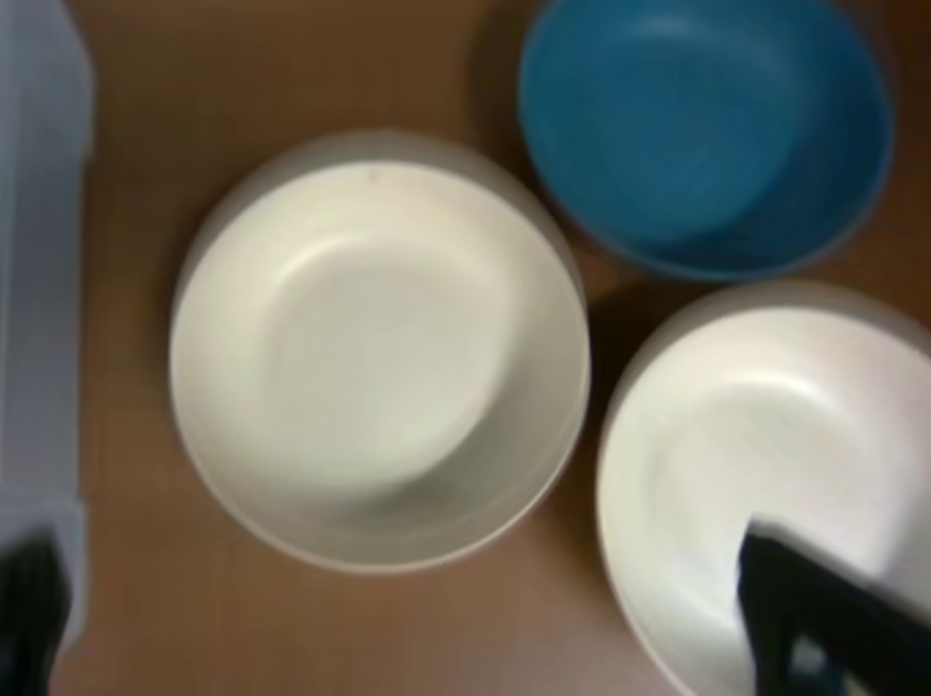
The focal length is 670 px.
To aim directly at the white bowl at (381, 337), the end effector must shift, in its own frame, down.
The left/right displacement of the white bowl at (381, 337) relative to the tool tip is 0.5 cm left.
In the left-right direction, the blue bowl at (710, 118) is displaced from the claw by 20.0 cm right.
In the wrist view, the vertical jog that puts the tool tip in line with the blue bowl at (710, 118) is 1.6 cm up.
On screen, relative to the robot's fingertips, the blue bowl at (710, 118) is higher.
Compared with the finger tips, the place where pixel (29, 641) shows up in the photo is lower.
